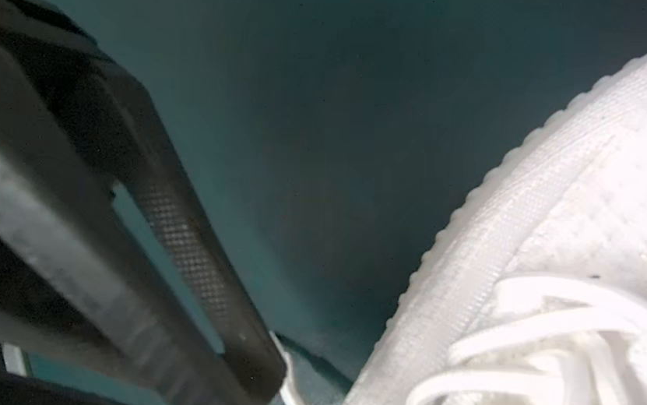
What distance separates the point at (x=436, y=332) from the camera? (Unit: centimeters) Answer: Depth: 11.8 centimeters.
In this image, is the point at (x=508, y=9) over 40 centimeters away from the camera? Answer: no
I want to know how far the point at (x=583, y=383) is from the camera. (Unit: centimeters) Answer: 8.8 centimeters or so.
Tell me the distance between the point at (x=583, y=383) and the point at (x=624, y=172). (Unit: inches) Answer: I get 2.2 inches.
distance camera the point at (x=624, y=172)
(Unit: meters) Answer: 0.121 meters from the camera.
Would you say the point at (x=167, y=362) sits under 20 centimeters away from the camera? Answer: yes
